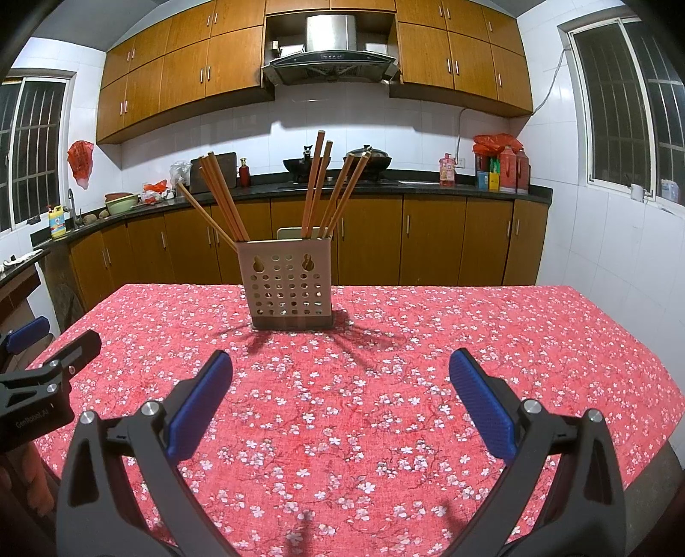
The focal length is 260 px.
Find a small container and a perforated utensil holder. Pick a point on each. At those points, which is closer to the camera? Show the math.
Small container: pixel (445, 163), depth ~ 176.7 cm
Perforated utensil holder: pixel (286, 275), depth ~ 35.8 cm
Compare the depths: 35.8 < 176.7
Closer: perforated utensil holder
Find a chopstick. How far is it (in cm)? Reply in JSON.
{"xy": [191, 200], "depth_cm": 30.5}
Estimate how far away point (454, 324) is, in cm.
39.8
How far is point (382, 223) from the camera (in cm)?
148.3
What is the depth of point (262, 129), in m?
1.728
